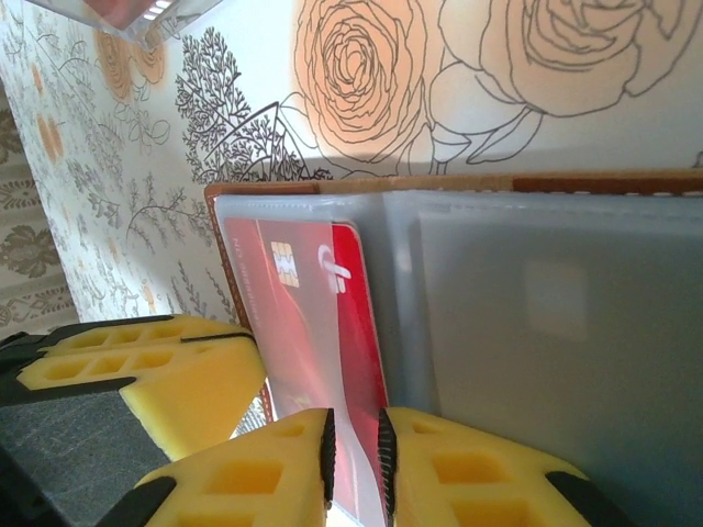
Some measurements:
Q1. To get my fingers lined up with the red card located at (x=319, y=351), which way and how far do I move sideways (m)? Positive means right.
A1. -0.009

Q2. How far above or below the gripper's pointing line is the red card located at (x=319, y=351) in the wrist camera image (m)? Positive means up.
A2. 0.012

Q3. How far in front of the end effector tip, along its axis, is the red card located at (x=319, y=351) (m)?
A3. 0.011

